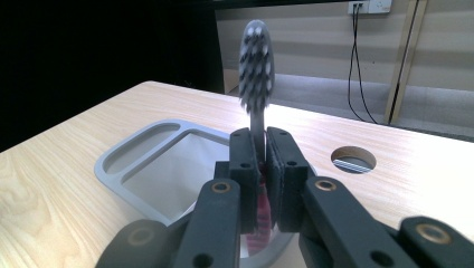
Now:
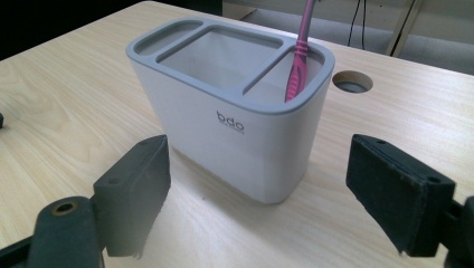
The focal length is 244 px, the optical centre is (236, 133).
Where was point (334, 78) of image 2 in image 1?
[333, 156]
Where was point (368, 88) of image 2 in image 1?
[371, 165]
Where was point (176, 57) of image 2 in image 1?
[148, 168]
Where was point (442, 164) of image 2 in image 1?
out of view
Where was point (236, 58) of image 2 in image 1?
[217, 159]
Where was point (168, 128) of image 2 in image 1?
hidden
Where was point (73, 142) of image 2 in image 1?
[49, 250]
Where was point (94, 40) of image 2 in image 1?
[93, 125]
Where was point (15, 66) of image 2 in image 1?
[13, 157]
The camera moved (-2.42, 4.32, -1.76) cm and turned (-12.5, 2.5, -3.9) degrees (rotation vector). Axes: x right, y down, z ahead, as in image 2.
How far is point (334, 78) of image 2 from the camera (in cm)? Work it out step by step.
In image 1: (333, 156)
Lens distortion: small
Corrected for the turn = (333, 156) rotated by (12.5, -2.5, 3.9) degrees = (321, 109)
Disparity in y = 109 - 78 = 31 px
Pixels from centre = 109 - 133 = -24 px
Depth = (focal length * move down - pixels from centre * move ahead) / disparity = (244 * 4.32 - (-24) * (-1.76)) / 31 = (1054.08 - 42.24) / 31 = 1011.84 / 31 = 32.6 cm
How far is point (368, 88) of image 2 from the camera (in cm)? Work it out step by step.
In image 1: (371, 165)
Lens distortion: small
Corrected for the turn = (371, 165) rotated by (12.5, -2.5, 3.9) degrees = (356, 120)
Disparity in y = 120 - 88 = 32 px
Pixels from centre = 120 - 133 = -13 px
Depth = (focal length * move down - pixels from centre * move ahead) / disparity = (244 * 4.32 - (-13) * (-1.76)) / 32 = (1054.08 - 22.88) / 32 = 1031.2 / 32 = 32.2 cm
